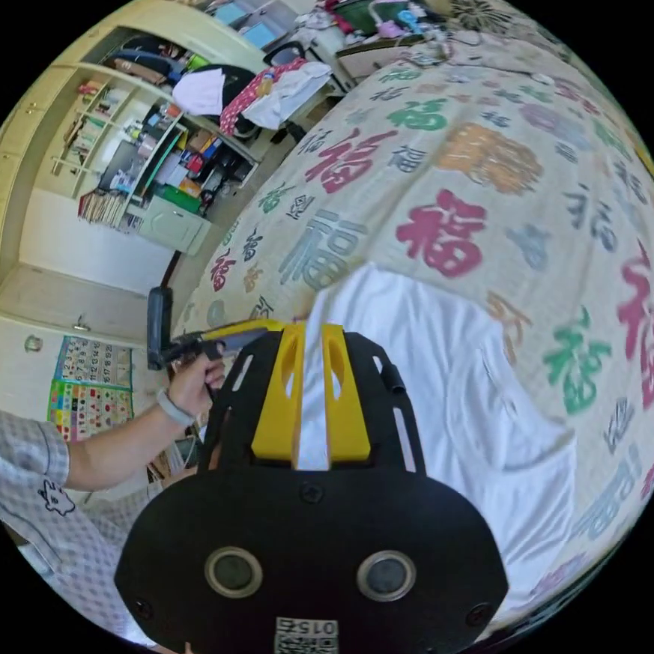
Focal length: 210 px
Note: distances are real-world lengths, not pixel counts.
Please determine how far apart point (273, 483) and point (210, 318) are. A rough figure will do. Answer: 57 centimetres
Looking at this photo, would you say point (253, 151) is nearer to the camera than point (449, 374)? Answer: No
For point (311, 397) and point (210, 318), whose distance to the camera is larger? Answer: Point (210, 318)
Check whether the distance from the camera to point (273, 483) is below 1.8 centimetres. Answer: No
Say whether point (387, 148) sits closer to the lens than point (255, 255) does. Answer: Yes
